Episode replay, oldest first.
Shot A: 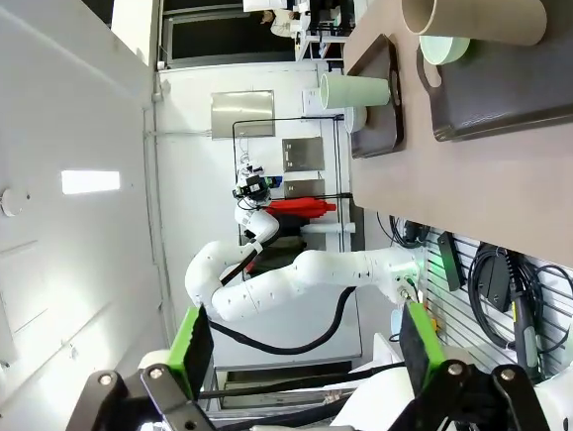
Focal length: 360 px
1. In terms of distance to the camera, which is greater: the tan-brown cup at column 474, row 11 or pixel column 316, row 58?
Pixel column 316, row 58.
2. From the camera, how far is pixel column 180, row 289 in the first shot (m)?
4.32m.
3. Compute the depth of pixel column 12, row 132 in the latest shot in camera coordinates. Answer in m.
1.56m.
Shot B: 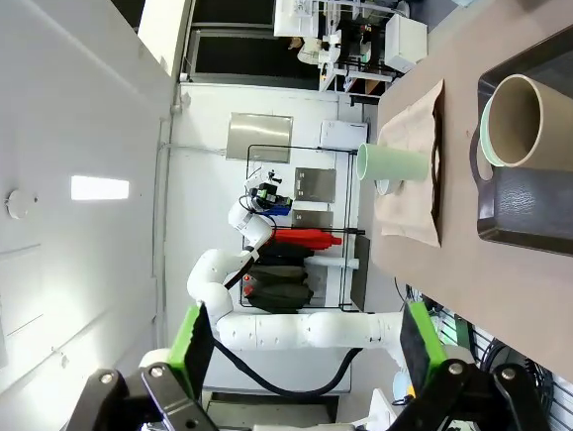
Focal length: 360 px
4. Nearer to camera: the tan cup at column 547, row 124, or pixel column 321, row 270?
The tan cup at column 547, row 124.
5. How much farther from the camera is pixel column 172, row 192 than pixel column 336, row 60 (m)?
1.34m.
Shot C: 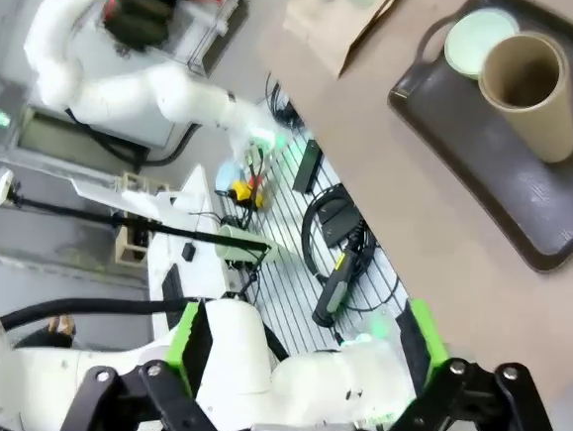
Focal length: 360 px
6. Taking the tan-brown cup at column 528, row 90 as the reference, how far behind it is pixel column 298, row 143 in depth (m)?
0.69m.
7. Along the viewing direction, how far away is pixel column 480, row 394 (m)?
0.08m.
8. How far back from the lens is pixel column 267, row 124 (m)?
1.07m.
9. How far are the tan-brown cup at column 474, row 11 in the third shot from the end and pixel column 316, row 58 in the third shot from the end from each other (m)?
3.52m.
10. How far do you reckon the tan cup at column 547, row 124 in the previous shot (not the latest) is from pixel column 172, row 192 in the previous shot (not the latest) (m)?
4.29m.
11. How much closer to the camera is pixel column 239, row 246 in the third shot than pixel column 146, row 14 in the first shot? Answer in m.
3.01m.
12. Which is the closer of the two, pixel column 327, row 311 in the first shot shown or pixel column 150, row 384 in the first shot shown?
Pixel column 150, row 384 in the first shot shown.
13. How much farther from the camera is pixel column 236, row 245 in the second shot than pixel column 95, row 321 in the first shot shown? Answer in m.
1.91m.
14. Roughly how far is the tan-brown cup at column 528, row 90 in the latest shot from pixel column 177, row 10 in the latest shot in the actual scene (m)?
4.16m.
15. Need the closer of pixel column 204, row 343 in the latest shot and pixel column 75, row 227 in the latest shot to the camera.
Pixel column 204, row 343 in the latest shot.
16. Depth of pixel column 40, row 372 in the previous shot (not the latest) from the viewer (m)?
1.64m.
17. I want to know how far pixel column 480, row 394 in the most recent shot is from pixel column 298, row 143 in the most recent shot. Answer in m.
0.96m.
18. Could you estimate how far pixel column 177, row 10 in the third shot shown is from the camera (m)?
3.51m.
